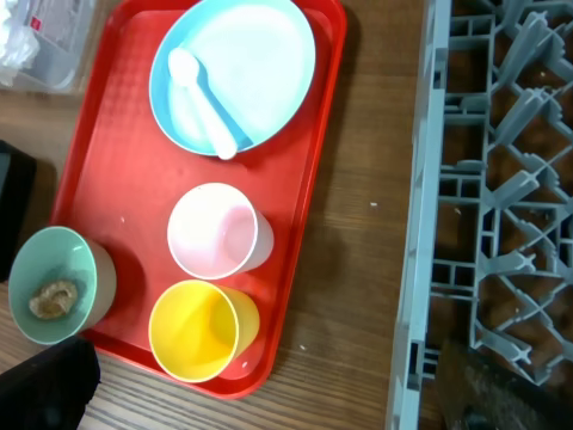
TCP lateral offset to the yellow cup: Left: 5.7 cm.
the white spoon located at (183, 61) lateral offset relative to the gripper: Left: 8.9 cm.
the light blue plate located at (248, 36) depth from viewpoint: 41.5 cm.
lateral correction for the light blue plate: Left: 1.7 cm.
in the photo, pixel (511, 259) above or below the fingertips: Above.
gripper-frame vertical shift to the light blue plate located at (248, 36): Up: 7.3 cm.
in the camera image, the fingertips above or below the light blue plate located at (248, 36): Below.
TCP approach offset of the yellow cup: 21.9 cm.
